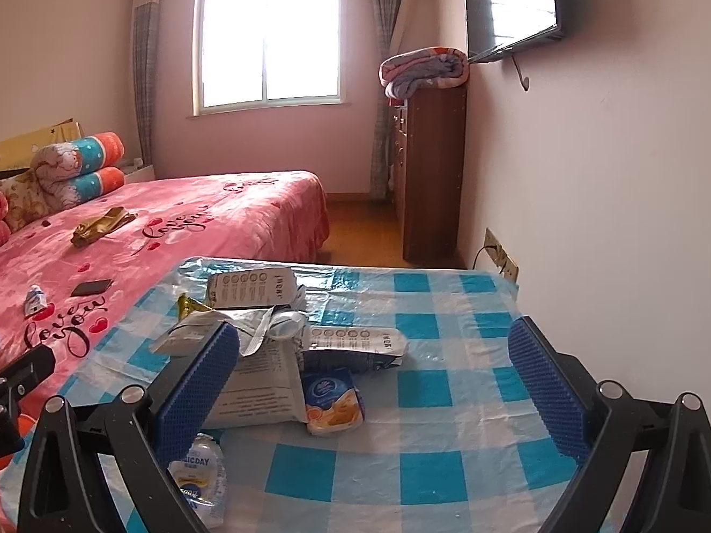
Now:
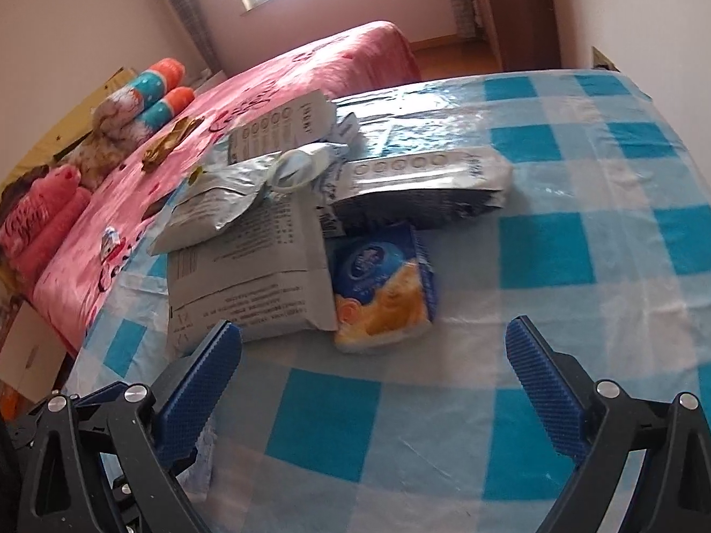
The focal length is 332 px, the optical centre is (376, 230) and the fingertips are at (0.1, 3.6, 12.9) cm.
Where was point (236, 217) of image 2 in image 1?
[254, 350]
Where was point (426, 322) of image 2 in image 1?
[361, 420]
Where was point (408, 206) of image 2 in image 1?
[346, 359]
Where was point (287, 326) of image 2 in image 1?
[279, 417]
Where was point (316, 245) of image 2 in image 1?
[295, 375]
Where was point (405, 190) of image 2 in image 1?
[346, 350]
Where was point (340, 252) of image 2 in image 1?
[305, 380]
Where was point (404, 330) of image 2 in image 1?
[349, 423]
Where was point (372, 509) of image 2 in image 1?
[341, 515]
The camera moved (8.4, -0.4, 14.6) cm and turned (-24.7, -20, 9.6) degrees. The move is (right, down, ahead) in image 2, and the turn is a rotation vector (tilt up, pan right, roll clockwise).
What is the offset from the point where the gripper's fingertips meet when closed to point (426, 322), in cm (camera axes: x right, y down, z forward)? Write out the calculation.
Match in image 1: (361, 420)
Lens distortion: significant, but it mostly cancels in the depth
Corrected for the turn = (361, 420) rotated by (24.7, 20, -9.6) degrees = (494, 255)
Parallax in x = 494 - 426 = 68 px
Pixels from centre = 494 - 376 = 118 px
Depth = (focal length * move right - pixels from centre * move ahead) / parallax = (332 * 8.4 - 118 * 14.6) / 68 = (2788.8 - 1722.8) / 68 = 1066 / 68 = 15.7 cm
Right of the camera: about 2.4 cm
Down from the camera: about 4.5 cm
From the fingertips = (right, down, depth) - fingertips = (2.4, 4.5, 15.7) - (0.1, 3.6, 12.9) = (2.3, 0.9, 2.8) cm
Is that point where the fingertips would close? no
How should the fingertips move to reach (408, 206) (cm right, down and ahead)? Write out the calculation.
Match in image 1: (346, 359)
Lens distortion: small
Corrected for the turn = (346, 359) rotated by (24.7, 20, -9.6) degrees = (473, 204)
Parallax in x = 473 - 408 = 65 px
Pixels from centre = 473 - 376 = 97 px
Depth = (focal length * move right - pixels from centre * move ahead) / parallax = (332 * 8.4 - 97 * 14.6) / 65 = (2788.8 - 1416.2) / 65 = 1372.6 / 65 = 21.1 cm
Right of the camera = (x - centre x) * depth / focal length = (408 - 376) * 21.1 / 332 = 2.0 cm
Down from the camera = (y - centre y) * depth / focal length = (206 - 230) * 21.1 / 332 = -1.5 cm
From the fingertips = (right, down, depth) - fingertips = (2.0, -1.5, 21.1) - (0.1, 3.6, 12.9) = (1.9, -5.1, 8.2) cm
Is that point where the fingertips would close? no
